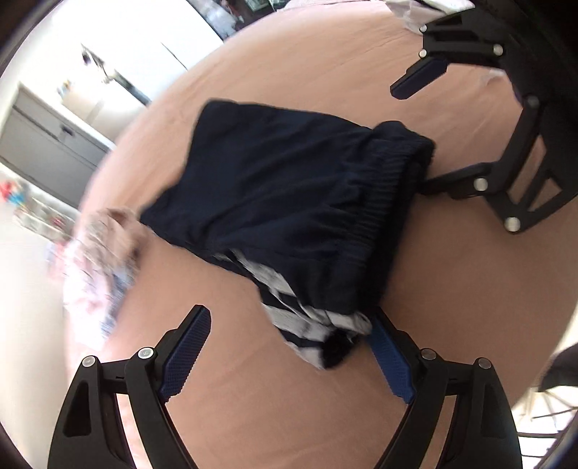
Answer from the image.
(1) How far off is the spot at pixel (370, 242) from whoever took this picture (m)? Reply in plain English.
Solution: Close to 0.097 meters.
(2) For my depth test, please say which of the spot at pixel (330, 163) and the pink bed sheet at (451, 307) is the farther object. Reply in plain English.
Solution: The spot at pixel (330, 163) is farther.
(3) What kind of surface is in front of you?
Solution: It is a soft, flat surface covered with a plain peach-coloured cloth, like a bed.
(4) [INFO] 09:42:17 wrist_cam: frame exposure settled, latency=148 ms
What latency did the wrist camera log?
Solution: 148 ms
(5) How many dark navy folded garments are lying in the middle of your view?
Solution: There is one dark navy garment in the middle.
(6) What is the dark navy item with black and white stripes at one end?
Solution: It is a folded piece of clothing.
